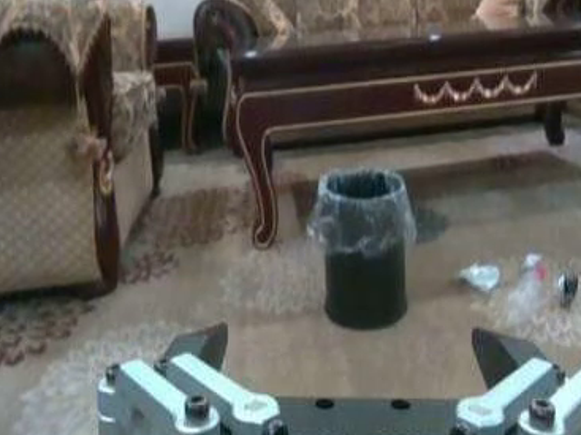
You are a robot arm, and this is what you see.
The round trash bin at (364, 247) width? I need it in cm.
around 20.6 centimetres
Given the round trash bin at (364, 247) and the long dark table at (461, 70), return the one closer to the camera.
the round trash bin
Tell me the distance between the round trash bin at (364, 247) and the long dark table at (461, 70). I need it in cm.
around 74.7 centimetres
